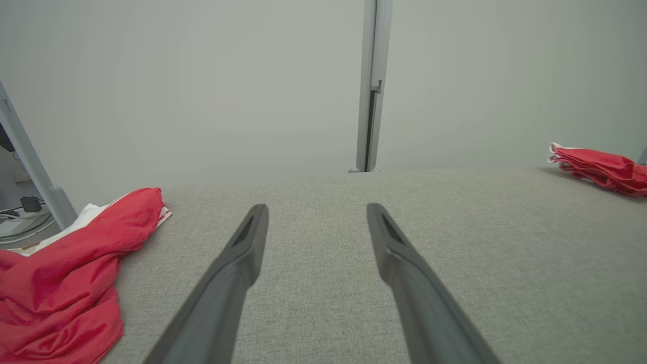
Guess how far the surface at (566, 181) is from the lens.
Roughly 428 mm.

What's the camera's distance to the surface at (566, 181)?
Looks like 428 mm.

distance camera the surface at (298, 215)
The camera is 336 mm from the surface at (298, 215).

